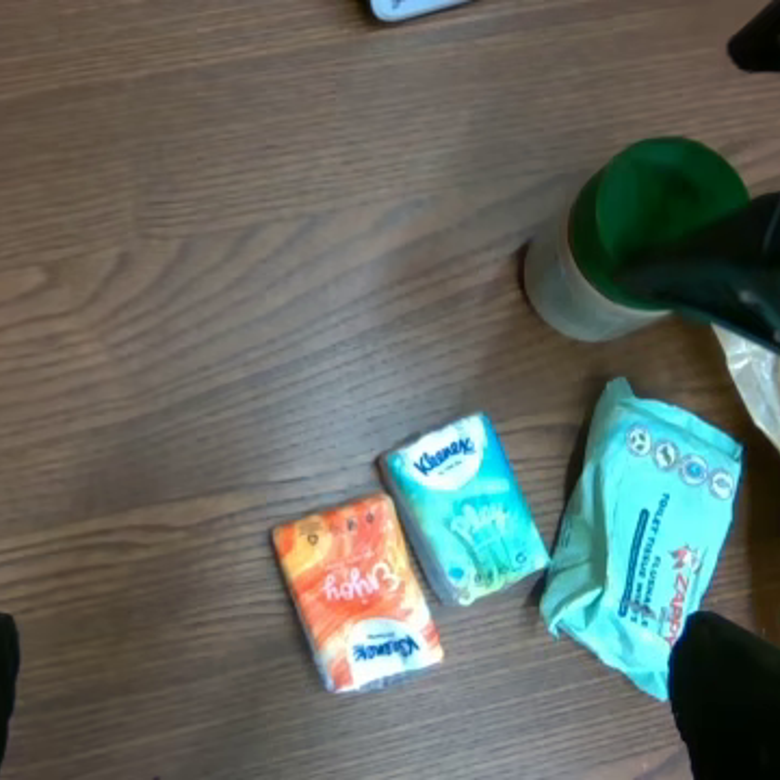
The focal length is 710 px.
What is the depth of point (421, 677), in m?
0.32
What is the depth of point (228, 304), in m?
0.34
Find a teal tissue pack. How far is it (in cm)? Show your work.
Location: (449, 475)
Opposite edges: (430, 432), (497, 589)
Span in the image = √((497 - 430)² + (589 - 432)²) = 171 px
Actual span ≈ 7.3 cm
Distance from the camera = focal length · actual span / span in the image = 710 · 7.3 / 171 = 30.3 cm
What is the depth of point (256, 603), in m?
0.32
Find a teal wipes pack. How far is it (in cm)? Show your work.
Location: (646, 518)
Opposite edges: (597, 656), (682, 410)
Span in the image = √((682 - 597)² + (656 - 410)²) = 260 px
Actual span ≈ 12.0 cm
Distance from the camera = focal length · actual span / span in the image = 710 · 12.0 / 260 = 32.8 cm
